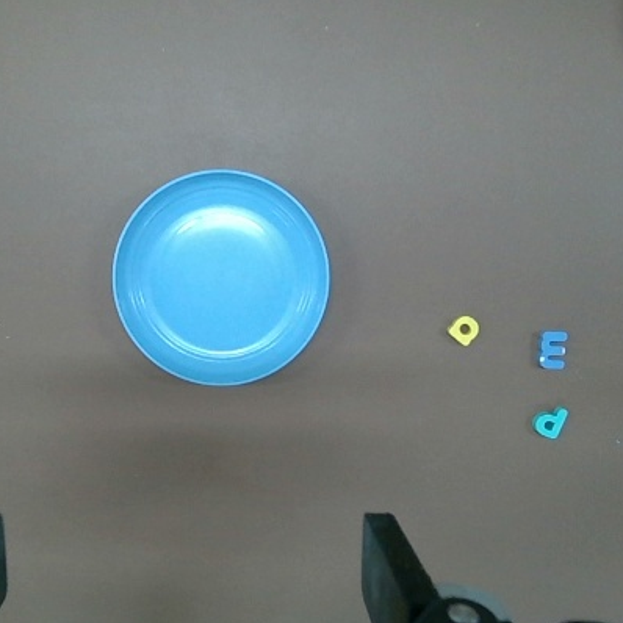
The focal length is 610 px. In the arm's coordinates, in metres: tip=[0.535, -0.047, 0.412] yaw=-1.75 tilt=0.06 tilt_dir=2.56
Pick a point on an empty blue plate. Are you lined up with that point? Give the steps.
Empty blue plate: at (219, 276)
Spot straight below the gripper: (223, 302)
Gap right in the picture ≈ -0.002 m
Gap up in the picture ≈ 0.025 m
Picture right, in the arm's axes = (cos(yaw), sin(yaw)) = (cos(-1.75), sin(-1.75)) = (-0.178, -0.984)
Picture up, in the arm's axes = (-sin(yaw), cos(yaw)) = (0.984, -0.178)
Move = gap right × picture right + gap up × picture up = -0.002 × (-0.178, -0.984) + 0.025 × (0.984, -0.178) = (0.025, -0.002) m
Target = tip + move = (0.535, -0.047) + (0.025, -0.002) = (0.560, -0.049) m
Length of the move = √(0.025² + (-0.002)²) = 0.025 m
Lined up (within 0.02 m)? 0.025 ≥ 0.02, so no
